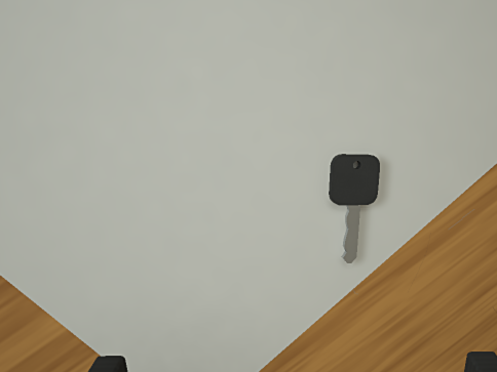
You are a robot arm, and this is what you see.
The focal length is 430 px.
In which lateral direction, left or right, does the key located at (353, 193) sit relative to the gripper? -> right
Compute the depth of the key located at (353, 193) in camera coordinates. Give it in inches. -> 8.3
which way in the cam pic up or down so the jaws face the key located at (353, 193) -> up
